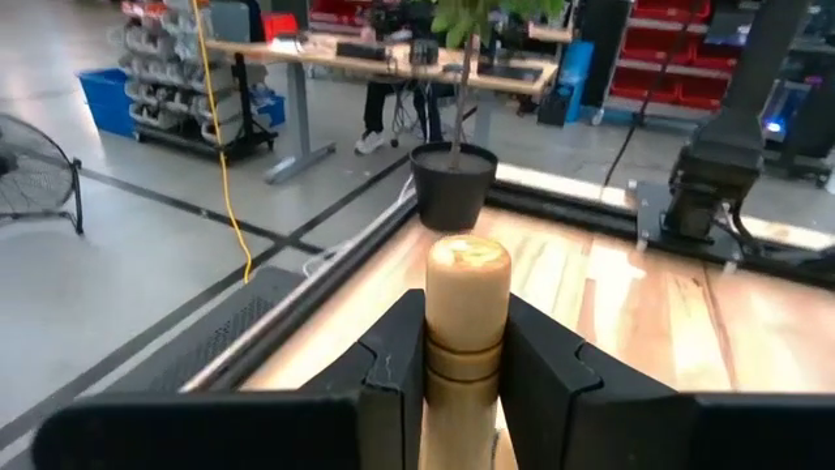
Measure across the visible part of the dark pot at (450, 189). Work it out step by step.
Real size ≈ 9.6 cm
Edges: (415, 187), (488, 187)
Size in pixels = 488 - 415 = 73 px
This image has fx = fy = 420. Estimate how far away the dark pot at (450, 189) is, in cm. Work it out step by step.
Depth = focal length · real size / size in pixels = 420 · 9.6 / 73 = 55.2 cm
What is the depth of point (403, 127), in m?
3.337
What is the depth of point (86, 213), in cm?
216.6
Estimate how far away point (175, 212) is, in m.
2.232
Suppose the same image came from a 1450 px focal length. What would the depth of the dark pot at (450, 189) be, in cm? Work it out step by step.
Depth = focal length · real size / size in pixels = 1450 · 9.6 / 73 = 190.7 cm
